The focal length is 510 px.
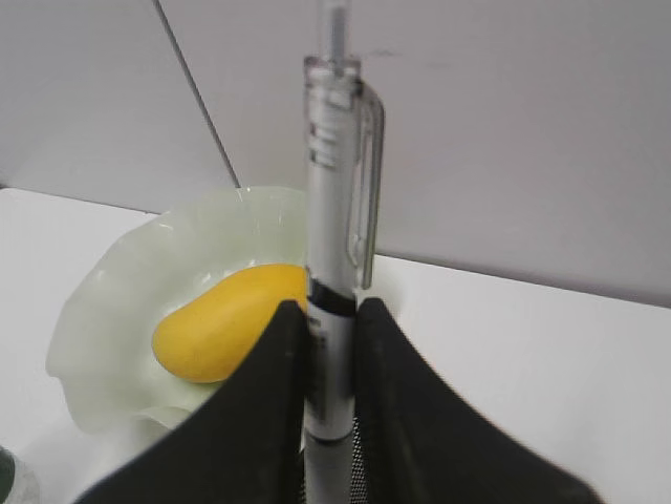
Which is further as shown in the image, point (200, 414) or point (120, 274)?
point (120, 274)

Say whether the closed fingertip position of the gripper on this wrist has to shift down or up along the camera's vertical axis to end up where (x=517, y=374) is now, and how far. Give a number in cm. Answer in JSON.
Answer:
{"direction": "down", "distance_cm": 5.6}

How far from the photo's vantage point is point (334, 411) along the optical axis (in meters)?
0.115

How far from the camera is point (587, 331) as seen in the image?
30.8 cm

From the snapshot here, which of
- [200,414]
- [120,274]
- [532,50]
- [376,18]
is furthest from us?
[120,274]

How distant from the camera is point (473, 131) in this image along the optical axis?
306 mm

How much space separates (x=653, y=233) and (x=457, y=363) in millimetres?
135

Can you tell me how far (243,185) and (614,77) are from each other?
29.1cm

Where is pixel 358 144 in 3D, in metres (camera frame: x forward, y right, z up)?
(0.099, 0.004, 0.017)

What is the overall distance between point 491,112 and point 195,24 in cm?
20.2

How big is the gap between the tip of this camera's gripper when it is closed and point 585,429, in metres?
0.209

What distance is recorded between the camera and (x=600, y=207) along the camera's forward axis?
0.303 m

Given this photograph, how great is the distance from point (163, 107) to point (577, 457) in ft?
1.227

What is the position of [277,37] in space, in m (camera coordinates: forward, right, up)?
(0.323, -0.038, 0.122)

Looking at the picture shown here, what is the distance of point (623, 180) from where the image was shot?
28.5cm

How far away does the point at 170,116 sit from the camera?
16.69 inches

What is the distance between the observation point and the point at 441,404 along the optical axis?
7.7cm

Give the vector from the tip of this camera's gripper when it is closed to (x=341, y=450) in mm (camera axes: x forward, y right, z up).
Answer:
(0, 2, -26)

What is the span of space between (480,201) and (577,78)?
3.99 inches

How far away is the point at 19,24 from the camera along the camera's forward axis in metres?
0.426

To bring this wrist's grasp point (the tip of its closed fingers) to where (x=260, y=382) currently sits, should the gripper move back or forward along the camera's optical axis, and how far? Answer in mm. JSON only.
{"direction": "back", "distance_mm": 38}

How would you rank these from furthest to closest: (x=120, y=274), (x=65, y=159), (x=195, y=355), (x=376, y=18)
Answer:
(x=65, y=159) > (x=120, y=274) > (x=195, y=355) > (x=376, y=18)

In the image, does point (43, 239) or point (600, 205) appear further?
point (43, 239)

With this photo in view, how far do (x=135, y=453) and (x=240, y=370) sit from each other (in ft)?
0.969

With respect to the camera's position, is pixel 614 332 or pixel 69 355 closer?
pixel 614 332

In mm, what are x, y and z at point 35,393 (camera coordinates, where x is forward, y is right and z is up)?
(393, -229, -122)

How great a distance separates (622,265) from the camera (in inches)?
12.68
